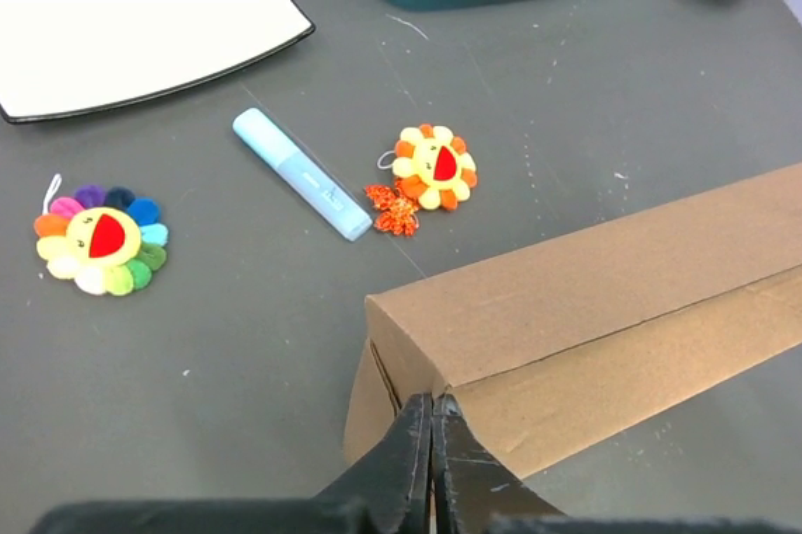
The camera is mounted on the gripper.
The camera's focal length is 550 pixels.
Say whether the box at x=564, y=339 is less than 9.6 cm from the pincer tips.
A. Yes B. No
Answer: A
